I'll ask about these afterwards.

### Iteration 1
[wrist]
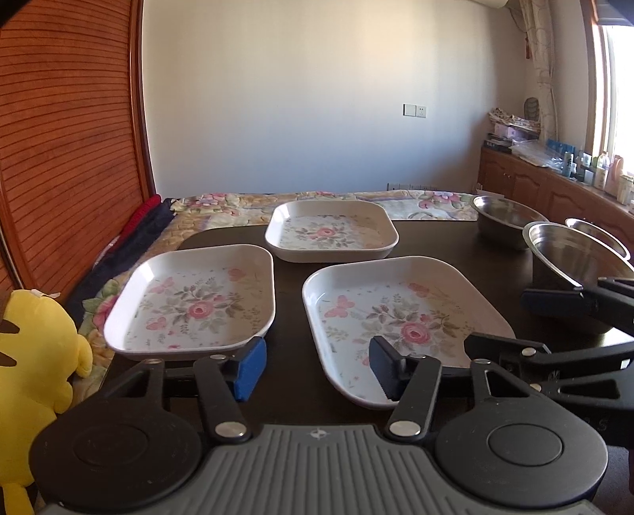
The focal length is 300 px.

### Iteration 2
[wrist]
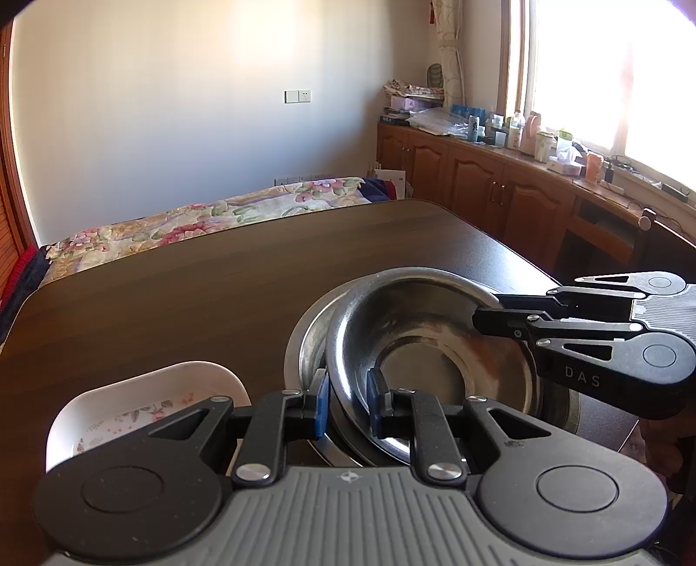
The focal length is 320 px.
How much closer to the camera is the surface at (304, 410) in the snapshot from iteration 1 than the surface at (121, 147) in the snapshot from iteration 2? 4.0 ft.
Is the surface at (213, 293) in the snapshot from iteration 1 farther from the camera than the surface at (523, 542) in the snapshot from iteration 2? Yep.
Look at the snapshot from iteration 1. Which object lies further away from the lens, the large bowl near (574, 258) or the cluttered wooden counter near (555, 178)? The cluttered wooden counter.
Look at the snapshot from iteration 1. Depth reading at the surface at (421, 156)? Approx. 6.3 ft.
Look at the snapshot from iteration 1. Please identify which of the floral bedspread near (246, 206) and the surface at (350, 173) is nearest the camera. The floral bedspread near (246, 206).
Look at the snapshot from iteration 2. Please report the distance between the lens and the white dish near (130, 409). Approx. 0.6 ft.
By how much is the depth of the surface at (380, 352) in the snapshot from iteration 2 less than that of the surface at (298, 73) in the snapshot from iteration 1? 4.5 ft.
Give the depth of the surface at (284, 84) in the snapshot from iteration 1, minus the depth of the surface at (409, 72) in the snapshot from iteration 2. -0.9 ft.
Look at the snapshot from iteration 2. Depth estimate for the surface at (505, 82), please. Approx. 4.5 ft.
